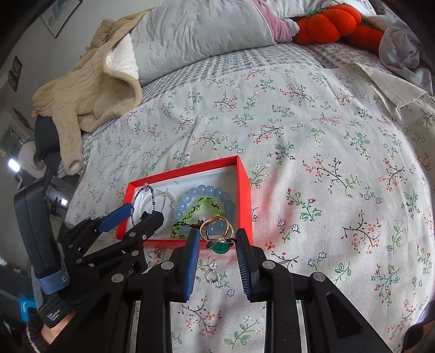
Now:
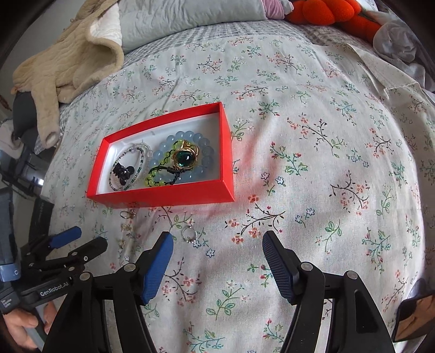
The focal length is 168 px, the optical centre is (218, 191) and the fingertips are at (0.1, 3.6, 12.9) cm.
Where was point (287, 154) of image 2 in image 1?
[302, 200]
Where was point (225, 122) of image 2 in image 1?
[243, 175]
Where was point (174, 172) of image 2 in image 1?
[198, 227]
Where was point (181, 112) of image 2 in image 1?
[201, 164]
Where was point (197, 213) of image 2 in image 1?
[219, 258]
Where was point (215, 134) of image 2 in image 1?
[234, 187]
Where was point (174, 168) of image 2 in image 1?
[197, 225]
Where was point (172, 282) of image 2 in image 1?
[195, 316]
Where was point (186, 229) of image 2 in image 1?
[210, 272]
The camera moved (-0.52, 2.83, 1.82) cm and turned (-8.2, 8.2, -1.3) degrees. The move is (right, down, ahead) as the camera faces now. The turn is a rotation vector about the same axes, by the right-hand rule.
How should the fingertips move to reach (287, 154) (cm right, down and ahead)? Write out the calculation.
Match in image 1: (302, 200)
Lens distortion: too large to triangulate
Depth ≈ 17.9 cm
Right of the camera ≈ 8.0 cm
Down from the camera ≈ -4.3 cm
Offset = (right, down, depth) - fingertips = (8.0, -4.3, 17.9) - (0.1, 3.6, 12.9) = (7.9, -7.9, 5.0) cm
Between the fingers? no
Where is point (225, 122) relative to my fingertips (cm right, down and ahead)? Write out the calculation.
Match in image 1: (243, 175)
Lens distortion: too large to triangulate
Depth ≈ 16.5 cm
Right of the camera ≈ 0.7 cm
Down from the camera ≈ -7.2 cm
Offset = (right, down, depth) - fingertips = (0.7, -7.2, 16.5) - (0.1, 3.6, 12.9) = (0.6, -10.8, 3.6) cm
Between the fingers? no
